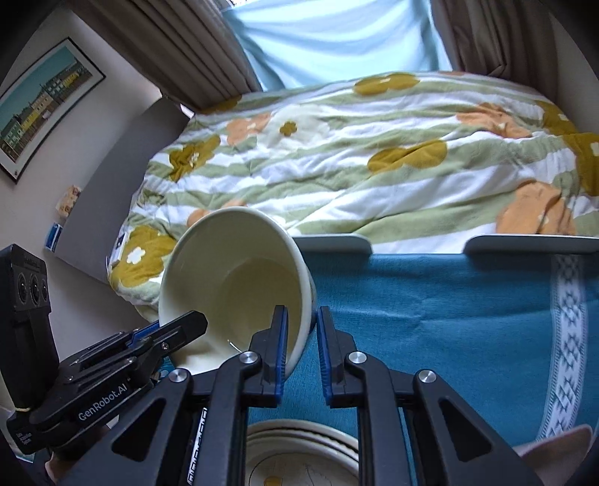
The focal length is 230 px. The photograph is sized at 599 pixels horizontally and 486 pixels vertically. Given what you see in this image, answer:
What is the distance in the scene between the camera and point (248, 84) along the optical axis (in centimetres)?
103.4

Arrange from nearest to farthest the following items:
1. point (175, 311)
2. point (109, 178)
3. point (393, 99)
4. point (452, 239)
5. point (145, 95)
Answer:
point (175, 311) → point (452, 239) → point (393, 99) → point (109, 178) → point (145, 95)

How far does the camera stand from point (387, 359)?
192 mm

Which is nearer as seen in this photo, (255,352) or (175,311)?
(255,352)

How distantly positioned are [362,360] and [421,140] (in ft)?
2.025

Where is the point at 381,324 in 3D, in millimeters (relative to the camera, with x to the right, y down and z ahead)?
(80, 68, 210)

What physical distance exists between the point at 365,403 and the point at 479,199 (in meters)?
0.508

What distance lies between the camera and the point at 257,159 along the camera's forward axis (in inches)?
29.68

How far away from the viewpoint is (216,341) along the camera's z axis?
15.1 centimetres

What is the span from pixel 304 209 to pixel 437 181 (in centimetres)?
32.8

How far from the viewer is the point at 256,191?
0.692 m

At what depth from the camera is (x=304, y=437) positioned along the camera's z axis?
0.499ft

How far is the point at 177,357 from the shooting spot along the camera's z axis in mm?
129

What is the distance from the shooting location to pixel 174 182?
2.709 feet

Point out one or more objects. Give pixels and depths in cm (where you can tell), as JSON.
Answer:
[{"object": "large cream bowl", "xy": [240, 277], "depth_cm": 16.5}, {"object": "blue cloth", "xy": [431, 318], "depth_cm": 19.0}, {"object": "white tray", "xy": [333, 245], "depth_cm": 25.1}, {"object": "flowered quilt", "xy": [374, 168]}]

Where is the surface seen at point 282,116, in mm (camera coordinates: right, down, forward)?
(-68, -529, 764)

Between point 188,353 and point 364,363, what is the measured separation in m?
0.122

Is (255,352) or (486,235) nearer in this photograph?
(255,352)
